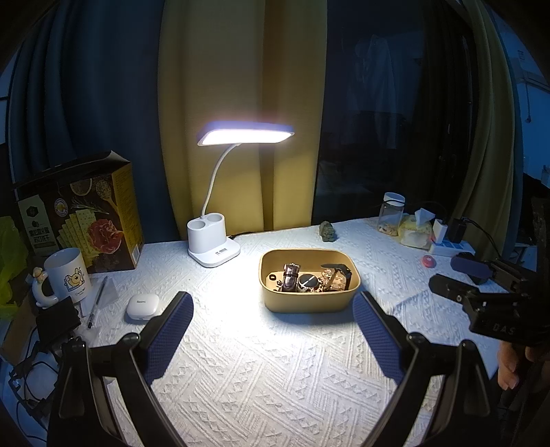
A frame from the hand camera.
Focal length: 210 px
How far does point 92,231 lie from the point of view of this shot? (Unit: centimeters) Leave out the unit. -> 31.4
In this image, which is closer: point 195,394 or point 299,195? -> point 195,394
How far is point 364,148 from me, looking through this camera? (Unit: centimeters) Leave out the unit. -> 77.5
